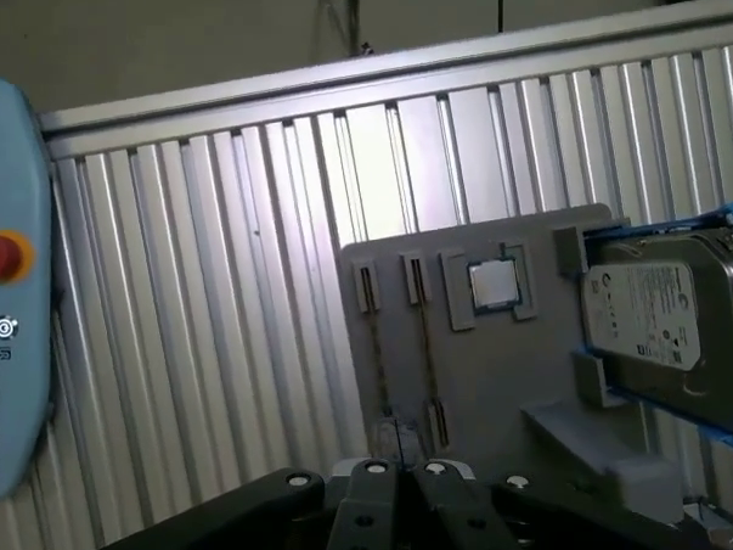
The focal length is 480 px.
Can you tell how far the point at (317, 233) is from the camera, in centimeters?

36.1 cm

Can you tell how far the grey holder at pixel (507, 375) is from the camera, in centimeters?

35.8 cm

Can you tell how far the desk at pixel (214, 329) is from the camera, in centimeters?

36.1 cm

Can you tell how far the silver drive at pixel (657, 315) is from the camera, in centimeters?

27.0 cm

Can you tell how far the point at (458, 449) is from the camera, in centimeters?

35.6 cm

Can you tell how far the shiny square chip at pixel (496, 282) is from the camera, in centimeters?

34.6 cm

